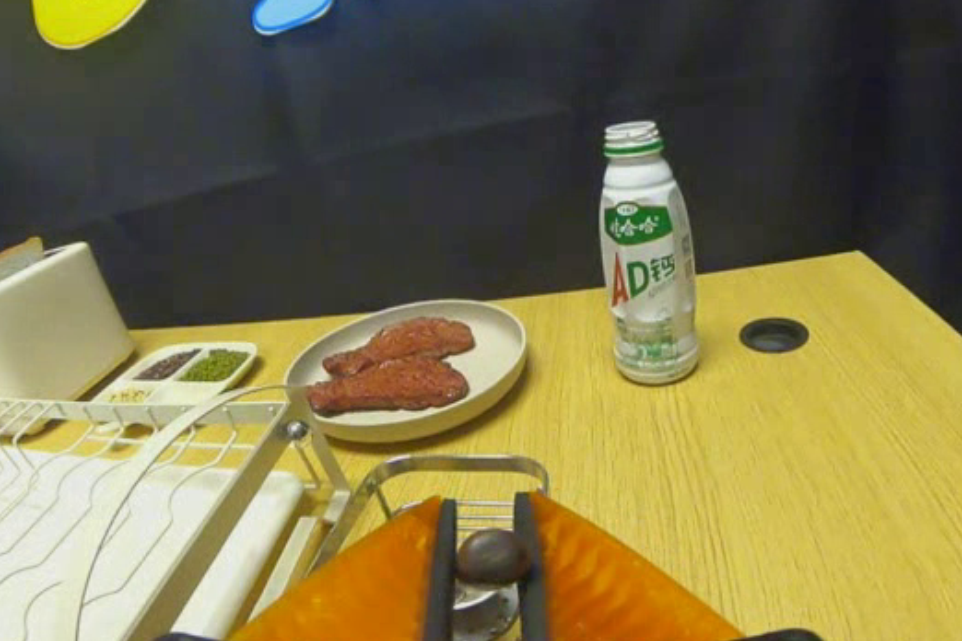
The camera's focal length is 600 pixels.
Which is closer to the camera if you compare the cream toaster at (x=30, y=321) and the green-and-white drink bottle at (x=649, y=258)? the green-and-white drink bottle
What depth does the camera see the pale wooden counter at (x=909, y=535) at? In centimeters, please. 20.4 centimeters
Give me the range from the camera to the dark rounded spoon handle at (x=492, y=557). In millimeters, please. 106 millimeters
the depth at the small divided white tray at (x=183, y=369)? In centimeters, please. 53.8 centimeters
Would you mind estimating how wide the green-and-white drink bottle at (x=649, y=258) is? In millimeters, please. 59 millimeters
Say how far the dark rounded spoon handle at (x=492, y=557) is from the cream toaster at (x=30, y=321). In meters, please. 0.595 meters
